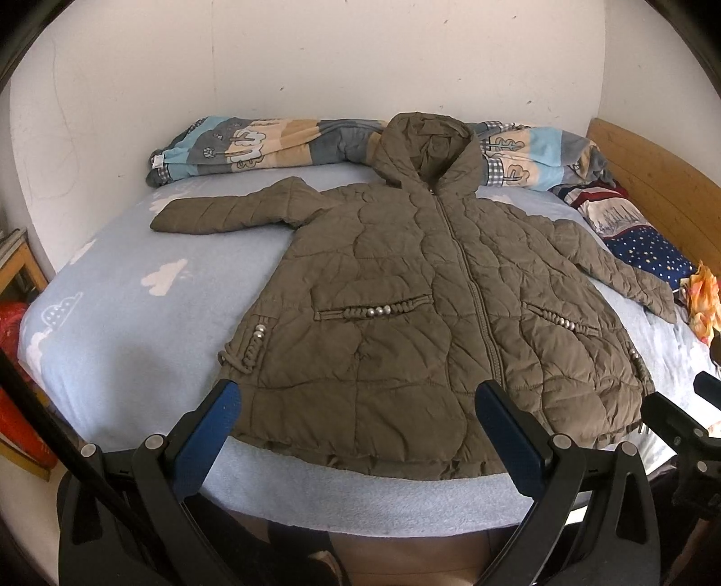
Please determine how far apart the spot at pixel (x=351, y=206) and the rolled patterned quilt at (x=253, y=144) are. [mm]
533 millimetres.
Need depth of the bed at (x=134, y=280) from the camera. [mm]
386 millimetres.
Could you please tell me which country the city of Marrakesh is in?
Morocco
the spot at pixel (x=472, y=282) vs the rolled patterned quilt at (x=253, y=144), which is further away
The rolled patterned quilt at (x=253, y=144).
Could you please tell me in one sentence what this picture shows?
A brown quilted hooded coat is spread out on a bed, with two gripper-like tools visible in the foreground.
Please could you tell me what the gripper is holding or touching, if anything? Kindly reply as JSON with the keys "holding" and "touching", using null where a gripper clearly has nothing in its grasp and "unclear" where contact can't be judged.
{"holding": null, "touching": "unclear"}
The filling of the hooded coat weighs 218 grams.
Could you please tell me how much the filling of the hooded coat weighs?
The filling of the hooded coat weighs 218 grams.
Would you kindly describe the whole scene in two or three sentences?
A hooded, quilted coat lies flat on a bed covered with a light blue sheet that has white cloud-like shapes. A patterned quilt is bundled along the pale wall behind it, and there is a wooden headboard on the right. Dark grippers with blue pads reach in from the bottom of the view.
